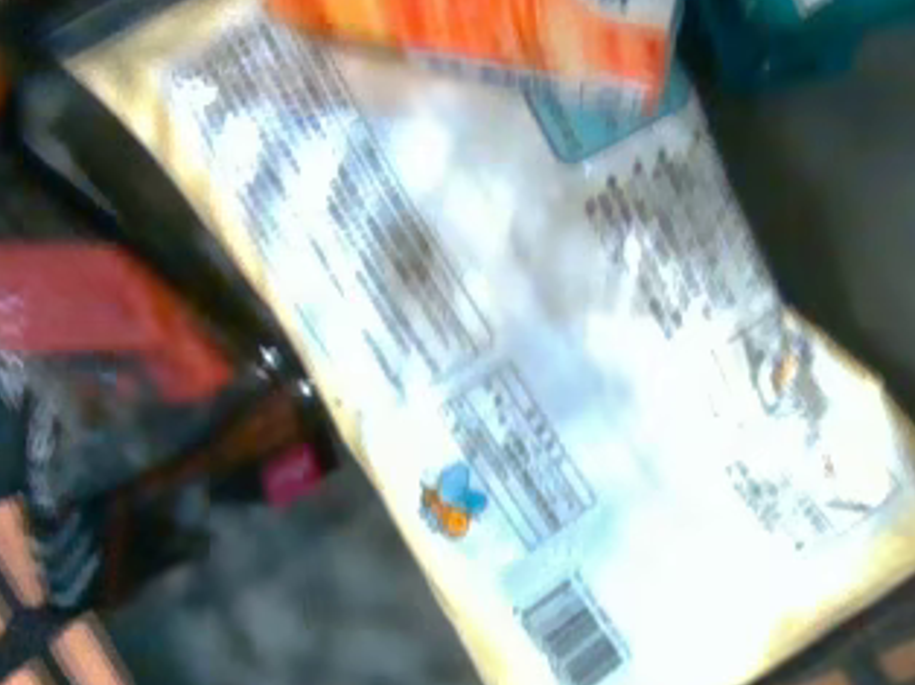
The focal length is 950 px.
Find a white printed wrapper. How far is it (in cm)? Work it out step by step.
Pixel: (662, 482)
Endpoints: (340, 420), (722, 174)
Span in pixels = sqrt((722 - 340)^2 + (420 - 174)^2) = 454 px
Real span: about 10.0 cm
Depth = focal length * real span / span in pixels = 950 * 10.0 / 454 = 20.9 cm
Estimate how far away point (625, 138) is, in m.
0.195
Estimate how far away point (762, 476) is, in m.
0.221
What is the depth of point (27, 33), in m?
0.209
